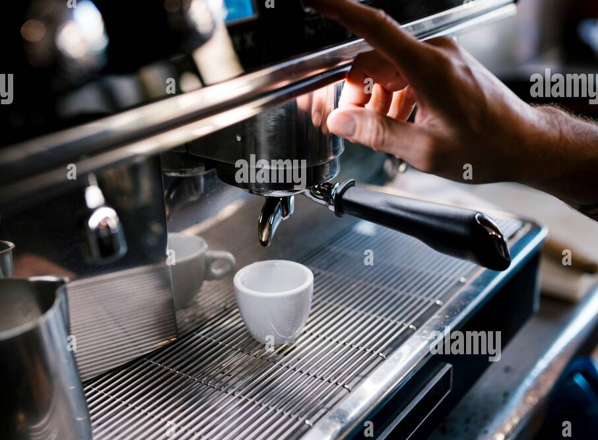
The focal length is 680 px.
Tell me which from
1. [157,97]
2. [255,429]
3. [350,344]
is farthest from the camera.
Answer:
[350,344]

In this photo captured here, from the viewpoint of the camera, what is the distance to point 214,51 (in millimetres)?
447

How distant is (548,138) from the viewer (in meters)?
0.66

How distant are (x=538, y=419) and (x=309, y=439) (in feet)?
1.48

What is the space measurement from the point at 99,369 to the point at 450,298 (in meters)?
0.39

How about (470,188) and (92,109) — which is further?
(470,188)

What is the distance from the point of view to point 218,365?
0.69 m

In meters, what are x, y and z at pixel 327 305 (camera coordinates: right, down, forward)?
(0.03, 0.10, 0.80)

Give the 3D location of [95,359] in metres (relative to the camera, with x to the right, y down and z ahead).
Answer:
(-0.20, 0.14, 0.66)

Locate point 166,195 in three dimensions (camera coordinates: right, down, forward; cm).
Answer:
(-14, -3, 71)

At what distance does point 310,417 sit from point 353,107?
0.28 metres

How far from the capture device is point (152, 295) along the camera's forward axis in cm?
69

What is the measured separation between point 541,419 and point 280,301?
453 millimetres

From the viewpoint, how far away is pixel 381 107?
0.66 meters

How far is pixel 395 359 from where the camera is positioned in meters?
0.68

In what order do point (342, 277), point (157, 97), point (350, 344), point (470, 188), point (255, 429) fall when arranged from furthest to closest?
point (470, 188)
point (342, 277)
point (350, 344)
point (255, 429)
point (157, 97)

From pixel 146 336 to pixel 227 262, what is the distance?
14 cm

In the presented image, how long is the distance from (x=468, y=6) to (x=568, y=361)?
523 mm

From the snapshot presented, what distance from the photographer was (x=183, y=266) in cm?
73

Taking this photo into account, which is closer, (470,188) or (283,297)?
(283,297)

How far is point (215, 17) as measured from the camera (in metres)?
0.44

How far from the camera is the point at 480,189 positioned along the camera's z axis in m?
1.39

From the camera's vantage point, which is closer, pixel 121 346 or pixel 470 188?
pixel 121 346
